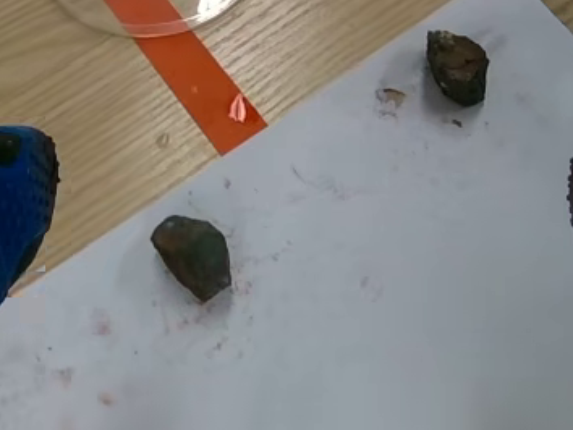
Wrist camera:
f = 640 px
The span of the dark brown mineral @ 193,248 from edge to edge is 0.7 inches.
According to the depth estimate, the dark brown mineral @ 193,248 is 7.5 inches from the camera.
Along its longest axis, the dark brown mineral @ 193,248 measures 1.1 inches.
